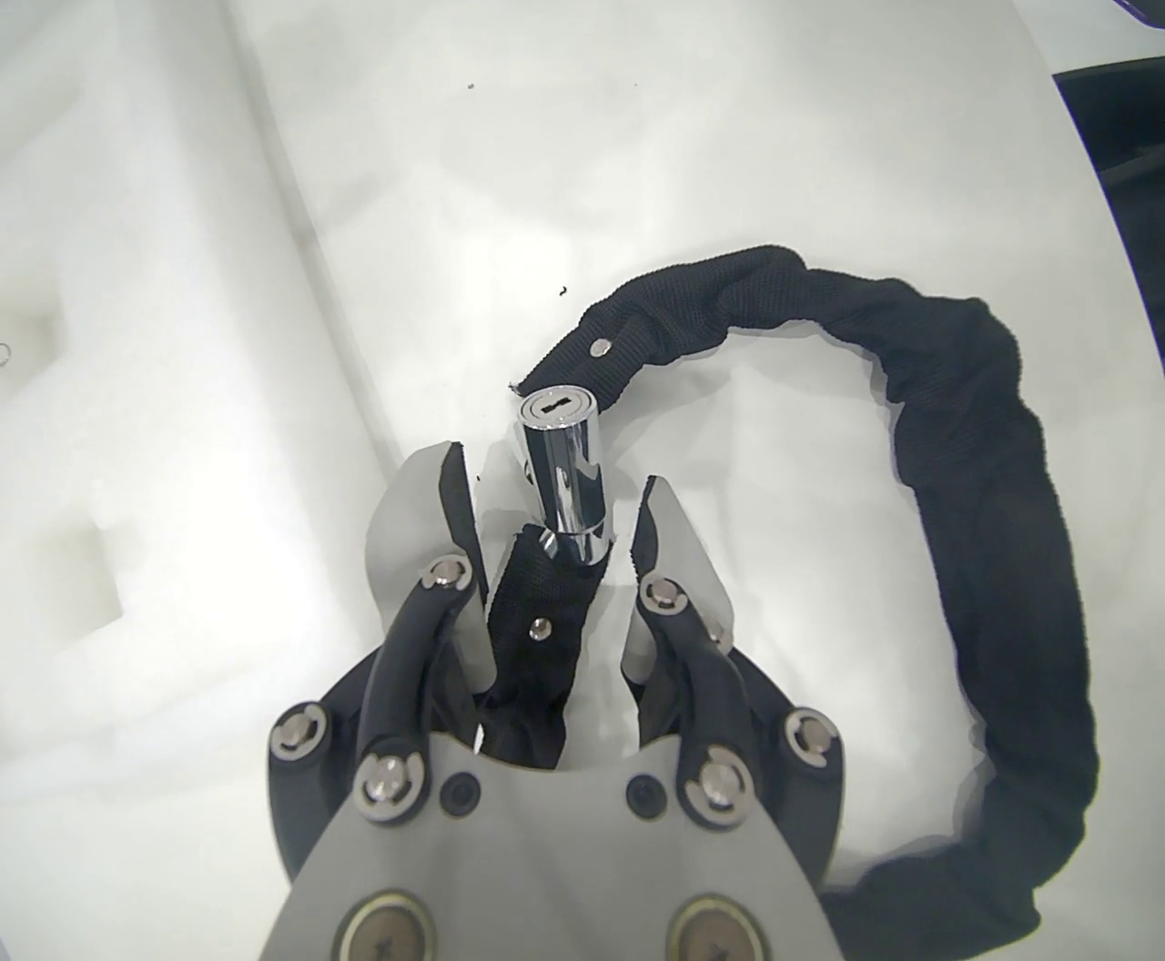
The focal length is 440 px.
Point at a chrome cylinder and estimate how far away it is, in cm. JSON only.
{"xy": [560, 449], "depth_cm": 10.0}
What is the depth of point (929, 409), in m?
0.106
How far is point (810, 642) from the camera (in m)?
0.129
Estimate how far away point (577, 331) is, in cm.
13.0
